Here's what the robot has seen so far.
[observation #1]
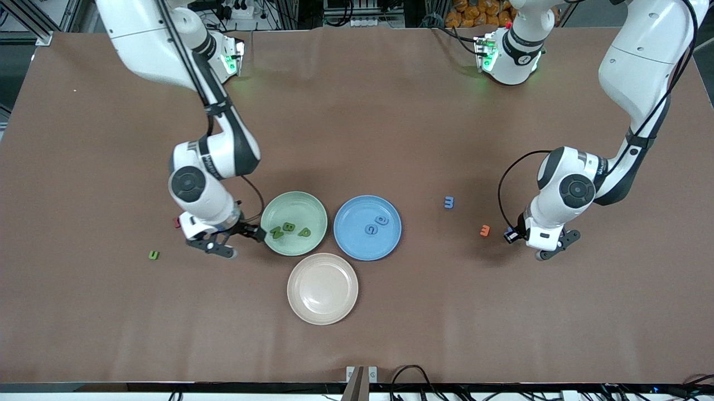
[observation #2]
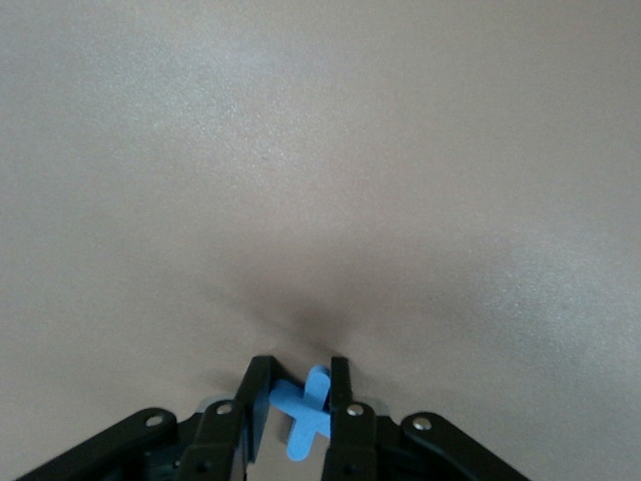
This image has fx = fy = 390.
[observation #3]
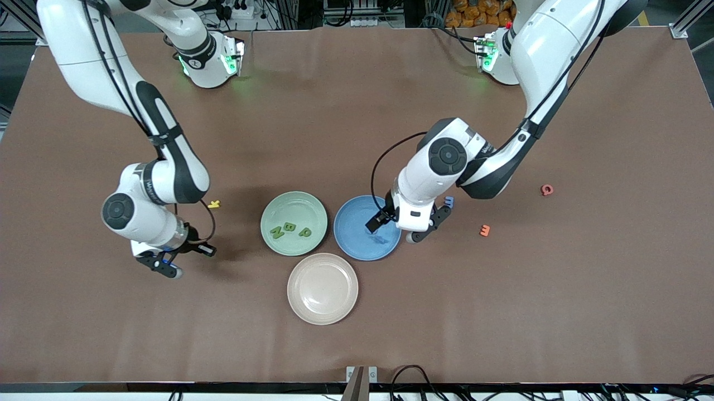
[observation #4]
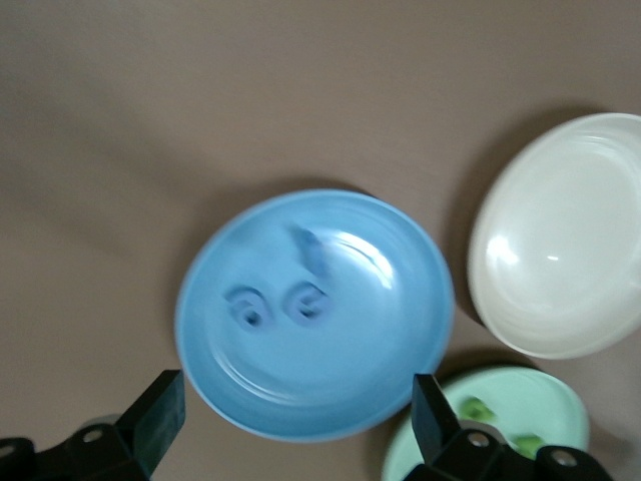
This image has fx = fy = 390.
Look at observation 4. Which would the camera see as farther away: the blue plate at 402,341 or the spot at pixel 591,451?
the spot at pixel 591,451
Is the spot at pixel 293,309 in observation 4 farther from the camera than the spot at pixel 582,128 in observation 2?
yep
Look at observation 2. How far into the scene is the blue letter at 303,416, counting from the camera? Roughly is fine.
15 cm
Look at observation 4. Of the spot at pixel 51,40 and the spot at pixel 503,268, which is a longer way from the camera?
the spot at pixel 503,268
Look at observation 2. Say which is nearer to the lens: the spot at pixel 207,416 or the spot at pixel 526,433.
the spot at pixel 207,416
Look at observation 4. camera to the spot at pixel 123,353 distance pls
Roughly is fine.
28 cm
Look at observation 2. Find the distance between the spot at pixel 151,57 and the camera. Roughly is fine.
15 cm
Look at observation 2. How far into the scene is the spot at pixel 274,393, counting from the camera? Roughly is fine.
16 cm
